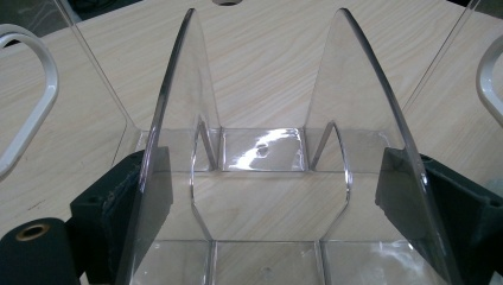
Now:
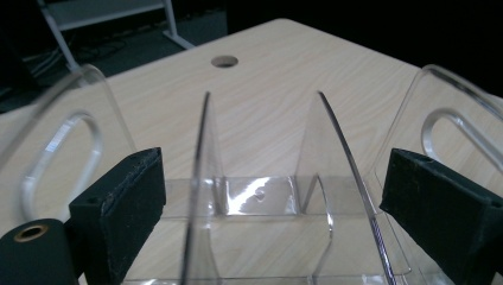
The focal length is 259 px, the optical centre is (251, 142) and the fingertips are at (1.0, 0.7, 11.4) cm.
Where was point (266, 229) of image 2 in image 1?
[269, 187]
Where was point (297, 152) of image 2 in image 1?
[307, 101]
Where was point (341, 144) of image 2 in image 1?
[374, 74]
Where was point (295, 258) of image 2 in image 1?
[301, 220]
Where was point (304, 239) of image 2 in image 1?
[312, 199]
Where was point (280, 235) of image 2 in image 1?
[285, 195]
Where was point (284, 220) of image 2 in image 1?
[290, 177]
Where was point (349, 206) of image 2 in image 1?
[369, 164]
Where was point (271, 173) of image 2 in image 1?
[276, 125]
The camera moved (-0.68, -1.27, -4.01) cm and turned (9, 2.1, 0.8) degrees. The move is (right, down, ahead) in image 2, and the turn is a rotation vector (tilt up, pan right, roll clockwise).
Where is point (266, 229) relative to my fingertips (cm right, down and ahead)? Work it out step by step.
Match in image 1: (269, 187)
Lens distortion: small
With the camera's turn undone = (269, 187) rotated by (-9, -2.1, -0.8) degrees = (261, 230)
Parallax in x = 261 - 266 = -5 px, too small to triangulate
Depth by eye ≈ 24.3 cm
Right of the camera = (x - centre x) × depth / focal length = (266 - 251) × 24.3 / 259 = 1.4 cm
Down from the camera = (y - centre y) × depth / focal length = (229 - 142) × 24.3 / 259 = 8.2 cm
From the fingertips = (right, down, depth) - fingertips = (1.4, 8.2, 24.3) - (1.0, 0.7, 11.4) = (0.4, 7.5, 12.9) cm
Would closing now pinch that exact spot? no
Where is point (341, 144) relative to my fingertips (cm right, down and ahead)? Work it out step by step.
Match in image 1: (374, 74)
Lens distortion: small
With the camera's turn undone = (374, 74) rotated by (-9, -2.1, -0.8) degrees = (359, 115)
Parallax in y = 115 - 144 = -29 px
Pixels from centre = 115 - 142 = -27 px
Depth = (focal length × move down - pixels from centre × move ahead) / parallax = (259 × (-1.27) - (-27) × (-4.01)) / (-29) = (-328.93 - 108.27) / (-29) = -437.2 / (-29) = 15.1 cm
Right of the camera = (x - centre x) × depth / focal length = (341 - 251) × 15.1 / 259 = 5.2 cm
Down from the camera = (y - centre y) × depth / focal length = (144 - 142) × 15.1 / 259 = 0.1 cm
From the fingertips = (right, down, depth) - fingertips = (5.2, 0.1, 15.1) - (1.0, 0.7, 11.4) = (4.2, -0.6, 3.7) cm
Would closing now pinch that exact spot? no
